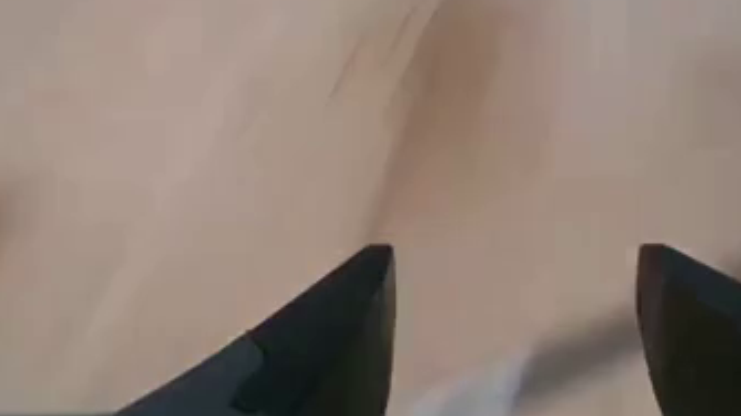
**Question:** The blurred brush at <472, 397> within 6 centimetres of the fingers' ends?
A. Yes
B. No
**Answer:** B

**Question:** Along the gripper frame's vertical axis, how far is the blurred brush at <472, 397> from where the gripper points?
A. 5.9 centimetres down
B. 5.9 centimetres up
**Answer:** A

